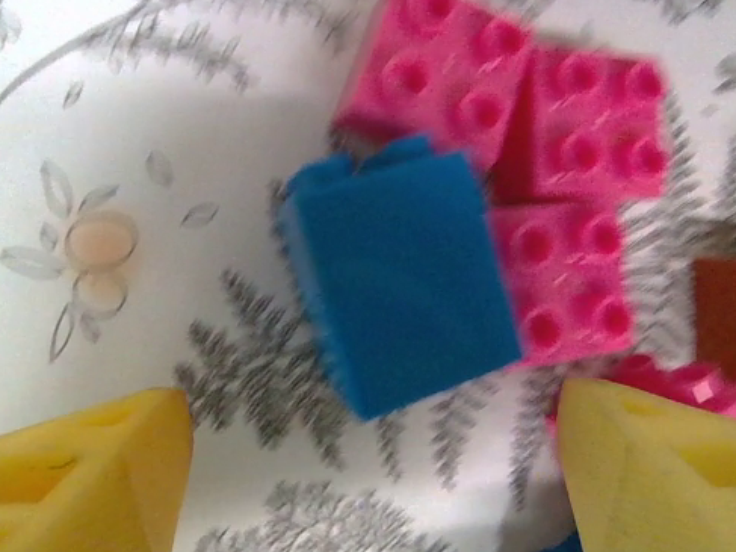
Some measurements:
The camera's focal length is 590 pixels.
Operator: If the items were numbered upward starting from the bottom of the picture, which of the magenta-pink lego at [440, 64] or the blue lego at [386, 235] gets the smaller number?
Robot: the blue lego
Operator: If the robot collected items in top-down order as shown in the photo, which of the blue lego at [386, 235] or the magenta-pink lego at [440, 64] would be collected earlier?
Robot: the magenta-pink lego
